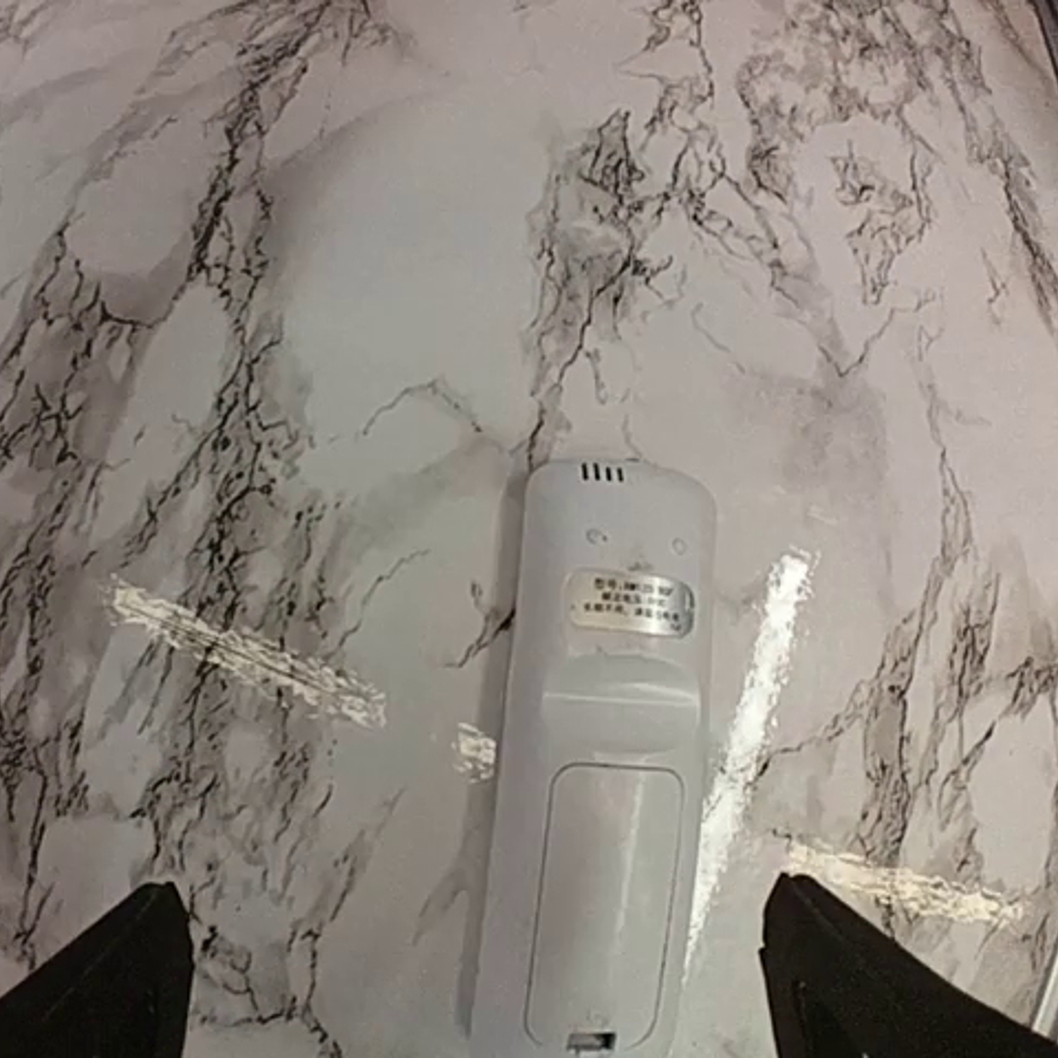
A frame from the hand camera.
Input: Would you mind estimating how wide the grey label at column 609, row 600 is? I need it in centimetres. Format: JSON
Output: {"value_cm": 1.2}
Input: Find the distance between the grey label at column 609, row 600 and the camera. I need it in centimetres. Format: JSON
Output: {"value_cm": 15.0}
